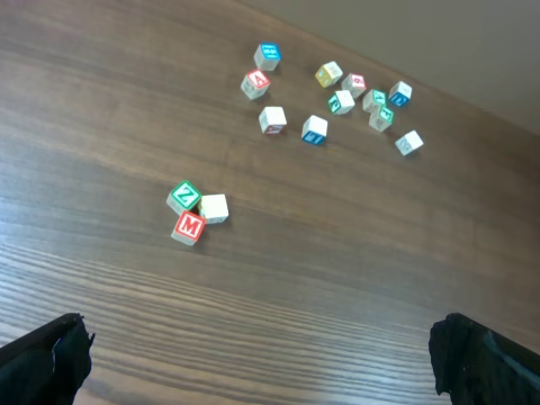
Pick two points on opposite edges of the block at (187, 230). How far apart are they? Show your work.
Real size ≈ 3.5 cm
Endpoints: (182, 241), (195, 215)
Size in pixels = sqrt((195 - 182)^2 + (241 - 215)^2) = 29 px
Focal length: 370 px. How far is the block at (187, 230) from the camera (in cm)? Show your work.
Distance = focal length * real size / size in pixels = 370 * 3.5 / 29 = 44.7 cm
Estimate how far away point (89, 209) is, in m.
0.431
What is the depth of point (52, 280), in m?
0.392
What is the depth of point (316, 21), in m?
0.665
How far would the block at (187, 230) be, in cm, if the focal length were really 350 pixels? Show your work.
Distance = focal length * real size / size in pixels = 350 * 3.5 / 29 = 42.2 cm
